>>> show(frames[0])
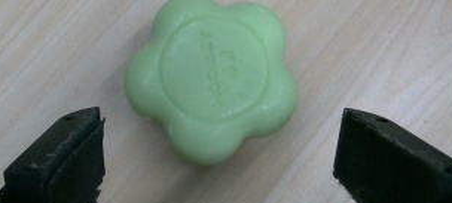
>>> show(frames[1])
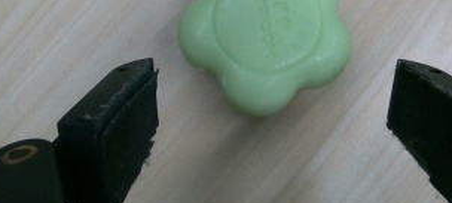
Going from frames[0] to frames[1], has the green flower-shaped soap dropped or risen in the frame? Risen
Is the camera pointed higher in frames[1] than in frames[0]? No
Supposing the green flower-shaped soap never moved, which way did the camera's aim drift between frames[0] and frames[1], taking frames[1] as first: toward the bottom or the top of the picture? The top
